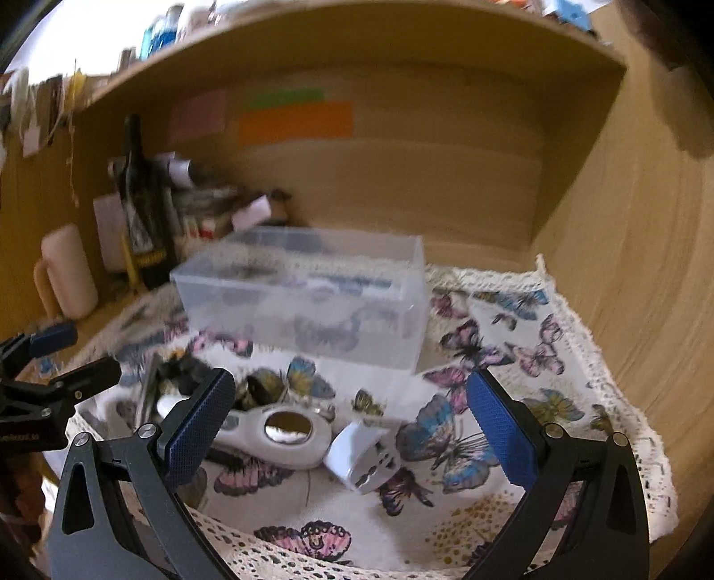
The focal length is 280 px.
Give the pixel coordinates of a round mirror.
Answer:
[280,431]

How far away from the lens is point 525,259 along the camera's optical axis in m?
0.41

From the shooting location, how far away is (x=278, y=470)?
157mm

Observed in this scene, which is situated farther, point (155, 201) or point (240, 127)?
point (240, 127)

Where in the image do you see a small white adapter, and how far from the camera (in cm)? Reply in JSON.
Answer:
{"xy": [361, 455], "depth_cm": 13.6}

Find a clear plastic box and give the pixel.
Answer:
(307,294)

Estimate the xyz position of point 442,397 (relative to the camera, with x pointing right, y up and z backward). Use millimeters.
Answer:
(79, -87, -216)

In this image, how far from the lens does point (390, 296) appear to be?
1.172 ft

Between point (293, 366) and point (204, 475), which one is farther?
point (293, 366)

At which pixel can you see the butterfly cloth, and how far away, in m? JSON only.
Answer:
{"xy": [512, 357], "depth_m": 0.251}

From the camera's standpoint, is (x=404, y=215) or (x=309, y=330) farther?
(x=404, y=215)

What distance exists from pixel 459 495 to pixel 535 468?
11.9 centimetres

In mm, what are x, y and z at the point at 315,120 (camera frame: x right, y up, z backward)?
(-56, 284, -379)

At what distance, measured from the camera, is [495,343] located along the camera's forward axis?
10.66 inches

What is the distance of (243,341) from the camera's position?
0.27 metres

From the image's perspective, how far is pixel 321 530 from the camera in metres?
0.12

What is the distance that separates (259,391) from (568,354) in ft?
1.09

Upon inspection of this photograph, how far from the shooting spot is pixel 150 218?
32.3 centimetres

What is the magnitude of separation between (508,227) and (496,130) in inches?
6.51

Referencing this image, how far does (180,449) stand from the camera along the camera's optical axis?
0.06m

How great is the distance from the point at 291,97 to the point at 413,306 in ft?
1.31
